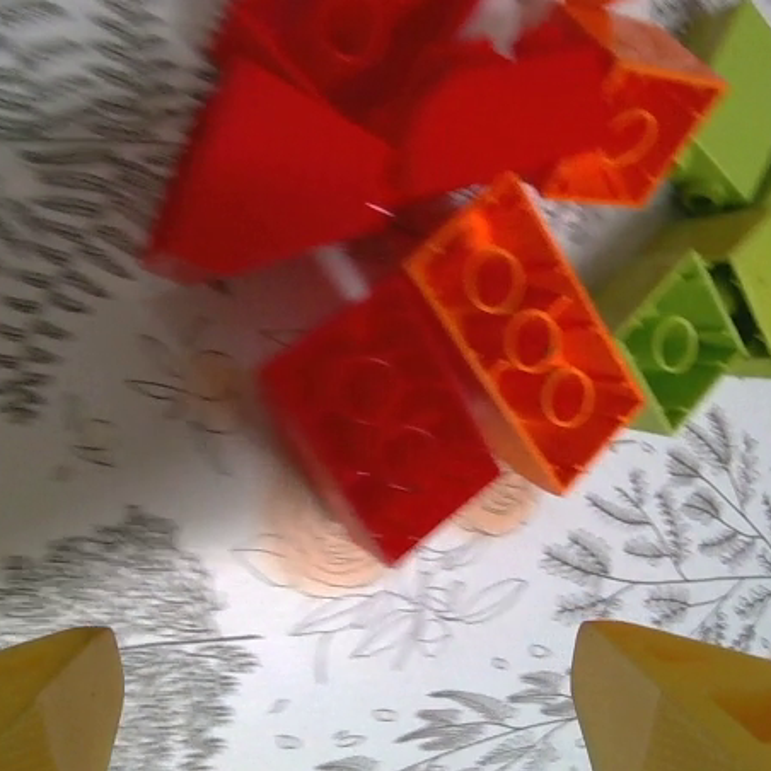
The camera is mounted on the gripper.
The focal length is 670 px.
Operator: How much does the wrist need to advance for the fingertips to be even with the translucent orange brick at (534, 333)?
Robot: 64 mm.
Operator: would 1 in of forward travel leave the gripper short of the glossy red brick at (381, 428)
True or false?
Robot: True.
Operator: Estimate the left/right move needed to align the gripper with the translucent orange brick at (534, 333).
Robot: Right: 40 mm.
